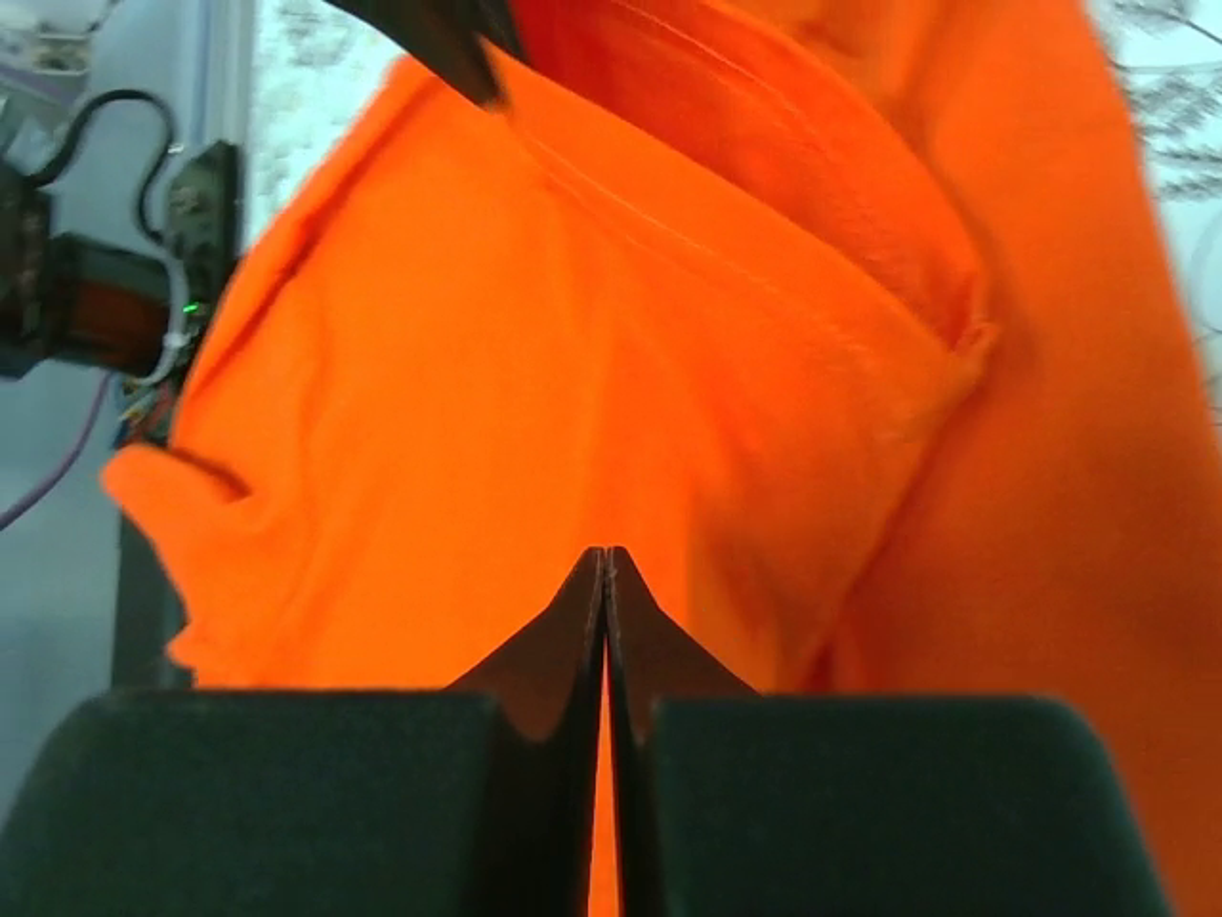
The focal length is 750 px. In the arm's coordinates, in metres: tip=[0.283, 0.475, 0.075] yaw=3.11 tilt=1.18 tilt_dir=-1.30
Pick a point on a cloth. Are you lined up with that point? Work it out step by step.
Cloth: pixel (787, 304)
Where the gripper would land, going straight down: (716, 575)
Error right in the image ≈ 0.026 m
Error up in the image ≈ 0.061 m
Image right, in the arm's axes = (cos(yaw), sin(yaw)) = (cos(3.11), sin(3.11)) = (-1.000, 0.032)
Image up, in the arm's axes = (-sin(yaw), cos(yaw)) = (-0.032, -1.000)
Move = error right * image right + error up * image up = 0.026 * (-1.000, 0.032) + 0.061 * (-0.032, -1.000) = (-0.028, -0.060) m
New position = tip + move = (0.283, 0.475) + (-0.028, -0.060) = (0.255, 0.415) m
Distance to move = sqrt((-0.028)^2 + (-0.060)^2) = 0.066 m
Lined up (within 0.02 m)? 0.066 >= 0.02, so no
